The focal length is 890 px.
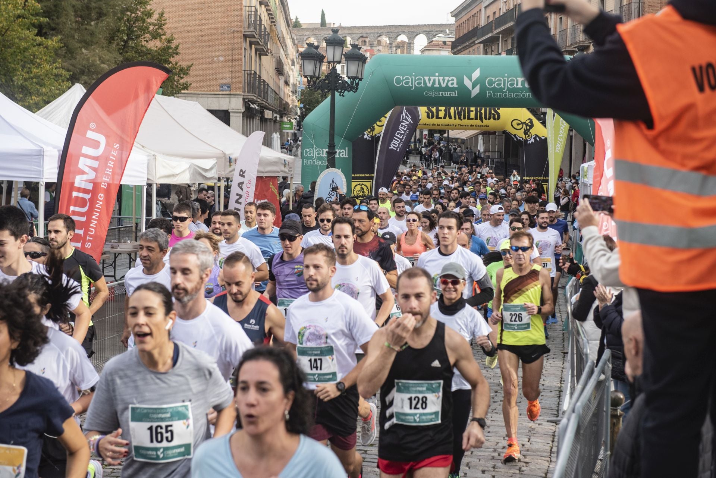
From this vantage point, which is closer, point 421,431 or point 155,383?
point 155,383

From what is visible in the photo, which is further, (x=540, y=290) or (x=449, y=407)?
(x=540, y=290)

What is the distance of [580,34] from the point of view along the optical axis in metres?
44.2

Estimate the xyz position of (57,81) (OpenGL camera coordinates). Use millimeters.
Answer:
(-7842, 4108, -23219)

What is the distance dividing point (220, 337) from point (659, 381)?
3119 millimetres

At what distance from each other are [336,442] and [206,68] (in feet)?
144

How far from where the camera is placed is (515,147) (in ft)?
208

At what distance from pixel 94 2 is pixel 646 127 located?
28.6m

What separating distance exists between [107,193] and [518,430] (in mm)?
5098

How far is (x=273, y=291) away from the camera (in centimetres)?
910

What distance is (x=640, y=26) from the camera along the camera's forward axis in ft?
7.12

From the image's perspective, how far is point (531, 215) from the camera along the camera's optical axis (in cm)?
1445

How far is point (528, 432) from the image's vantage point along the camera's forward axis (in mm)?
8344

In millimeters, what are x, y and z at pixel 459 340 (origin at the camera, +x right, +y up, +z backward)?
(576, -574, -5027)

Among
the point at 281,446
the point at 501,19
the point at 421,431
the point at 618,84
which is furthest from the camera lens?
the point at 501,19

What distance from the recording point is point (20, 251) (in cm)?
646

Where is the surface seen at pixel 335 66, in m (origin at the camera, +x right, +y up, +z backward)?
(-0.46, 3.52, -18.20)

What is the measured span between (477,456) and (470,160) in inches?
2156

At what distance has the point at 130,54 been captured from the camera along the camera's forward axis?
102 feet

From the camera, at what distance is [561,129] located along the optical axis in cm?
2036

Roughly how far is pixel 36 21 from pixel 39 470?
61.8 ft

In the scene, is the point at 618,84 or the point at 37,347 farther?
the point at 37,347

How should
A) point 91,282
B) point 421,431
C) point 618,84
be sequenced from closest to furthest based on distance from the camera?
point 618,84
point 421,431
point 91,282
